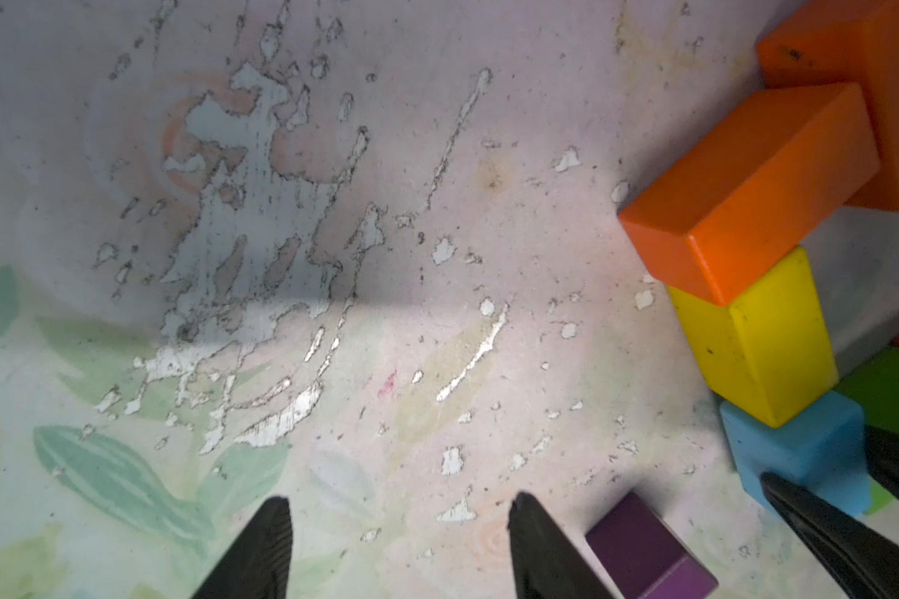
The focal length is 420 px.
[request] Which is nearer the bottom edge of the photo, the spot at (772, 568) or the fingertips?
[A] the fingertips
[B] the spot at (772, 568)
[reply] B
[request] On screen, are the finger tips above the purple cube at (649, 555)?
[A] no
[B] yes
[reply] B
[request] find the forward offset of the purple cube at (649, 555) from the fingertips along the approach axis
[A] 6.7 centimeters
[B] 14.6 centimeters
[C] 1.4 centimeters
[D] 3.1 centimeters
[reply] D
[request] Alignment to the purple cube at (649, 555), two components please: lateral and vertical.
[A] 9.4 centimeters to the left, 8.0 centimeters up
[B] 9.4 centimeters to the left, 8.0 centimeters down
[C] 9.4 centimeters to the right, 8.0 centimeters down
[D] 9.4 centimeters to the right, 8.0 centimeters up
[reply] C
